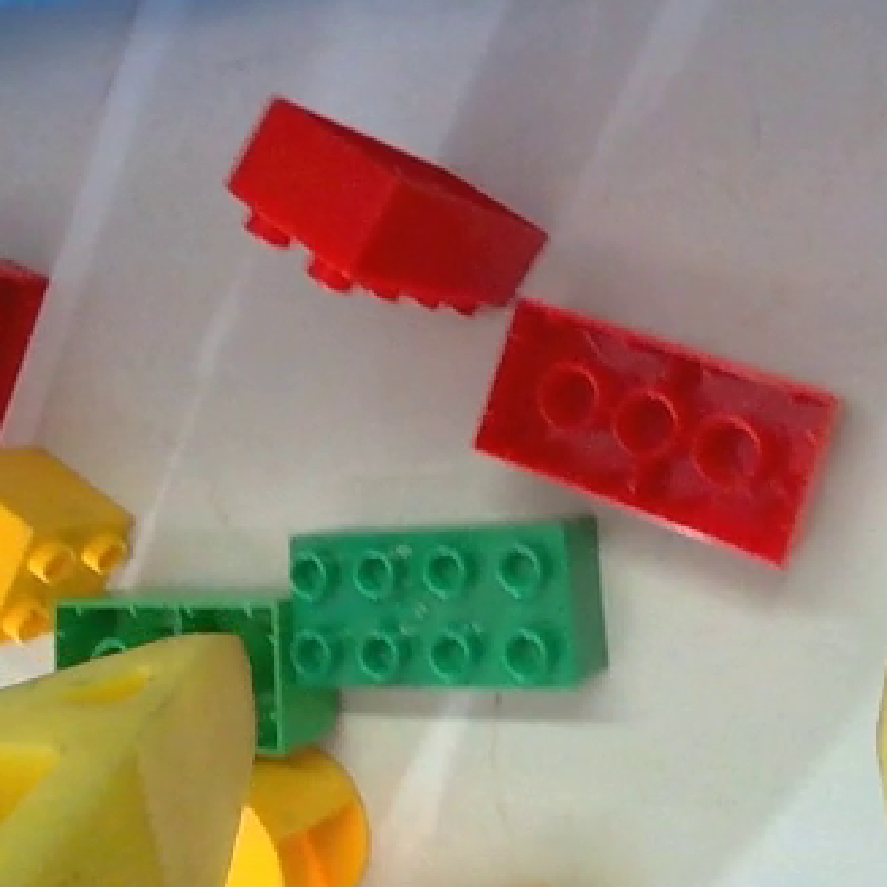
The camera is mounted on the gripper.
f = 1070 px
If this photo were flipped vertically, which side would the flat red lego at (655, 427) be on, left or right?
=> right
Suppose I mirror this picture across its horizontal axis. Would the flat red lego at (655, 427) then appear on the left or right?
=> right
